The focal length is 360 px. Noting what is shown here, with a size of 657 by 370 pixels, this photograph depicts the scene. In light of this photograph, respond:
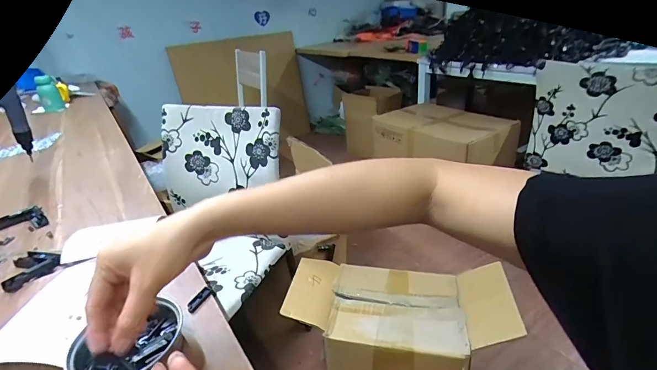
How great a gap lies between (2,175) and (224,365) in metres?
0.823

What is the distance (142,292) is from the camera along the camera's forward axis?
27.3cm

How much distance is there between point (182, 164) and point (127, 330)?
88.3 centimetres

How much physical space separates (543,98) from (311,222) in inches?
48.60

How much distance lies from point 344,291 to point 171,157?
0.656 metres

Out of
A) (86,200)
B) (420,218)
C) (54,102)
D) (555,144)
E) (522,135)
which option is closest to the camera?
(420,218)

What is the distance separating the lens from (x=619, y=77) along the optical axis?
1.051 meters

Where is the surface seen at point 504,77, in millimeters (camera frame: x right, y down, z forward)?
(734, -449, 1485)

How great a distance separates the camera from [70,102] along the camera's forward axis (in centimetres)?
157.9

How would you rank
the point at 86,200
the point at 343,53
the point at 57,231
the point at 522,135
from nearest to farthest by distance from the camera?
the point at 57,231, the point at 86,200, the point at 522,135, the point at 343,53

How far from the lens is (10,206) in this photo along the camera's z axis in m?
0.685

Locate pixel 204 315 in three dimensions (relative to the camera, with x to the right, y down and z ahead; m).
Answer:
(-0.138, 0.145, 0.397)

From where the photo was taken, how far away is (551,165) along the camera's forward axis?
129.1cm

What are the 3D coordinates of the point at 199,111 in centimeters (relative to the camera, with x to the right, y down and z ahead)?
(-37.5, -21.3, 103.7)

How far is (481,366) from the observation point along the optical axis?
1116mm

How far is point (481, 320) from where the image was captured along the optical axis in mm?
793

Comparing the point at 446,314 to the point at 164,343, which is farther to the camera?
the point at 446,314

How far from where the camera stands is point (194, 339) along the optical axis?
1.209 feet

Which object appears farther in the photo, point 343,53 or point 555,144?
point 343,53

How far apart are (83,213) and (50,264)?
0.601ft

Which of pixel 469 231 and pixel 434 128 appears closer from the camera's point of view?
pixel 469 231

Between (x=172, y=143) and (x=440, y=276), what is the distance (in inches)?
34.48

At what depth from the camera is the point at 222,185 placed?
1.059 meters
